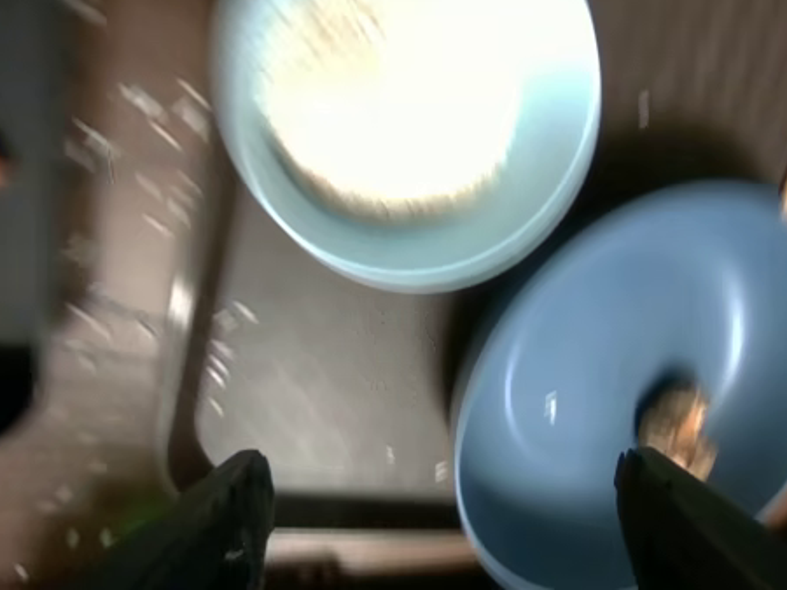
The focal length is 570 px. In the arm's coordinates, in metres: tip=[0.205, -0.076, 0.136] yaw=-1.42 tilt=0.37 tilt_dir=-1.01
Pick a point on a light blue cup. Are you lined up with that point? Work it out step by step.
Light blue cup: at (689, 286)
Spot straight below the gripper: (322, 252)
Gap right in the image ≈ 0.179 m
Gap up in the image ≈ -0.028 m
Image right, in the arm's axes = (cos(yaw), sin(yaw)) = (cos(-1.42), sin(-1.42)) = (0.150, -0.989)
Image up, in the arm's axes = (-sin(yaw), cos(yaw)) = (0.989, 0.150)
Move = gap right × image right + gap up × image up = 0.179 × (0.150, -0.989) + (-0.028) × (0.989, 0.150) = (-0.001, -0.181) m
New position = tip + move = (0.205, -0.076) + (-0.001, -0.181) = (0.204, -0.257) m
Length of the move = √((-0.001)² + (-0.181)²) = 0.181 m
Lined up (within 0.02 m)? 0.181 ≥ 0.02, so no
